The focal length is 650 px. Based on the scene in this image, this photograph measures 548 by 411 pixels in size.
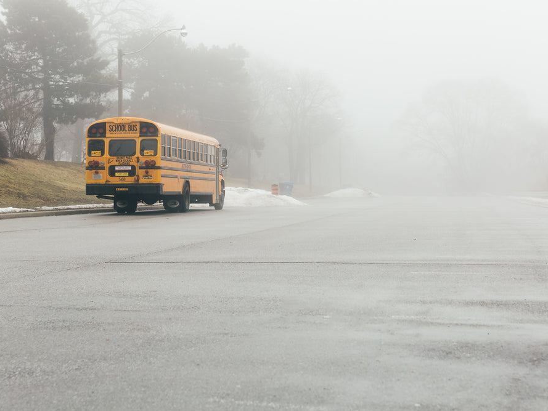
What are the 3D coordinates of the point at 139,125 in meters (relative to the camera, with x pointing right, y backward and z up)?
(-4.58, -21.97, 2.72)

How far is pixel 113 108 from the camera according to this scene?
186 ft

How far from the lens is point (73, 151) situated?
54.0 meters

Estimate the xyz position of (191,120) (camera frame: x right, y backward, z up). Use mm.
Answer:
(-7498, -58827, 7719)

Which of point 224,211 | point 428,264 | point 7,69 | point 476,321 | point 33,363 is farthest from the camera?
point 7,69

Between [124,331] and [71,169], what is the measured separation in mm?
31031

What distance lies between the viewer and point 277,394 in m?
3.49

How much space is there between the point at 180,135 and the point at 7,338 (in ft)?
64.7

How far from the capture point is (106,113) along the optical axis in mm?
58057

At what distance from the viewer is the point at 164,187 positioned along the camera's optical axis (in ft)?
72.7

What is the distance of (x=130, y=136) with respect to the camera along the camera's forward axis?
868 inches

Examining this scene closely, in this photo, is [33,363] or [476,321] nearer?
[33,363]

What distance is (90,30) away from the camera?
178 ft

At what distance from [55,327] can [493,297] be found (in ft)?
13.2

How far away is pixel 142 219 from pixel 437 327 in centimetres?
1599

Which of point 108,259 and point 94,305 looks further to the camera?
point 108,259

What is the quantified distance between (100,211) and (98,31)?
115 feet

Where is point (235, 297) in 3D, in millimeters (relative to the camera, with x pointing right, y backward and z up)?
(-380, -6344, -904)

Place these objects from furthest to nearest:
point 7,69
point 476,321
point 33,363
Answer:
1. point 7,69
2. point 476,321
3. point 33,363

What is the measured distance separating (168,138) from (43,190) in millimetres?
7292

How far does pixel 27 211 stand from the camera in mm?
22283

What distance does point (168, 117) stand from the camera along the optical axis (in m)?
55.1
